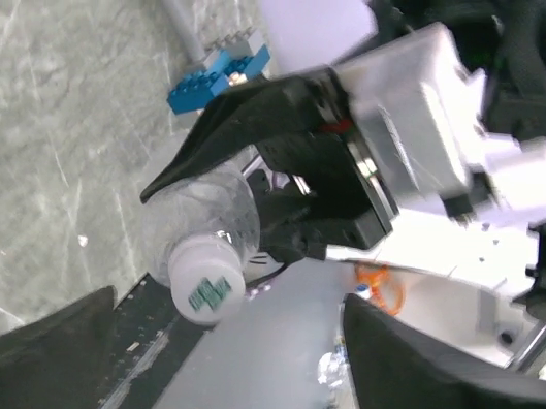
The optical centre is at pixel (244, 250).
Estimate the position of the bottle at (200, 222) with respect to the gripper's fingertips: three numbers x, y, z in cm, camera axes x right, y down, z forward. (-1.4, -3.0, 3.4)
